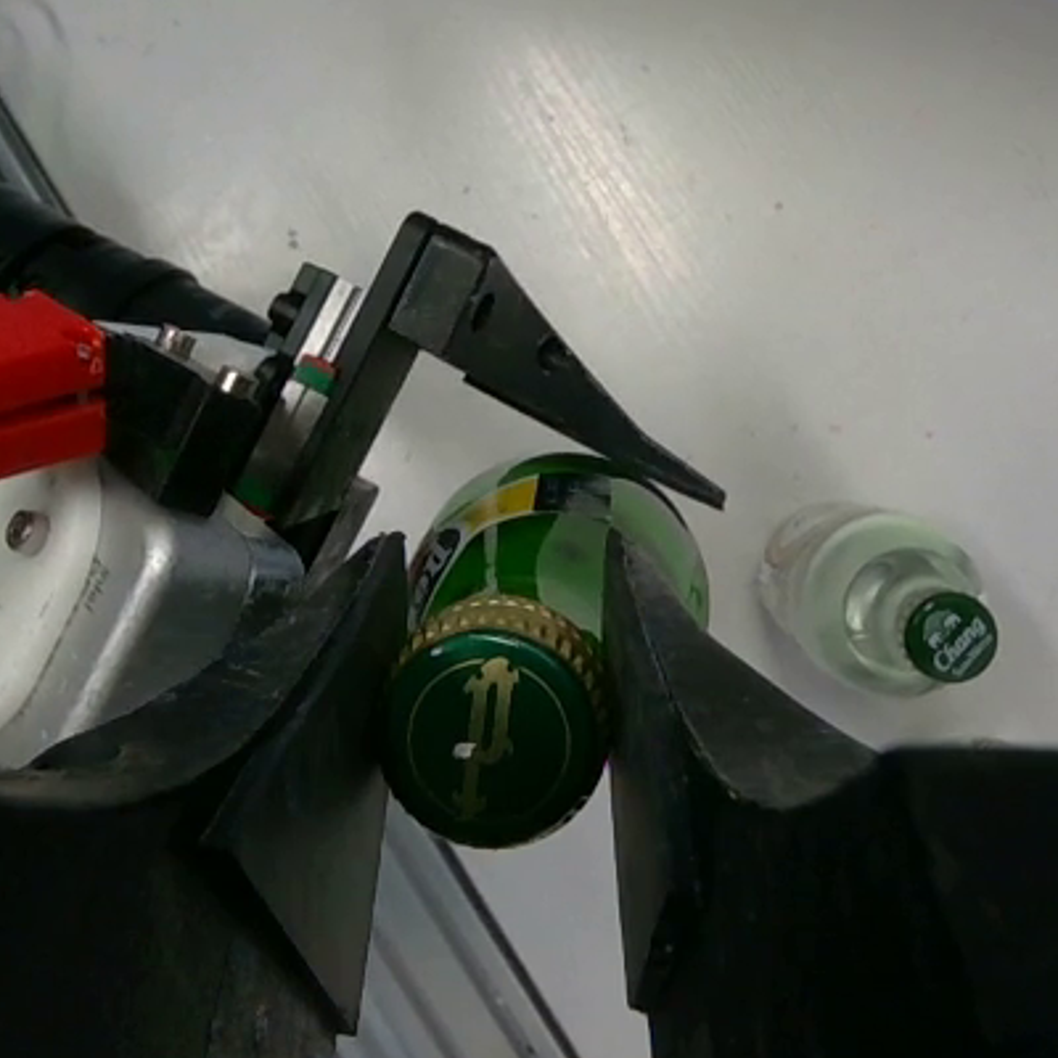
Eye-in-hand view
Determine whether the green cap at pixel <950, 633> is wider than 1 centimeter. Yes.
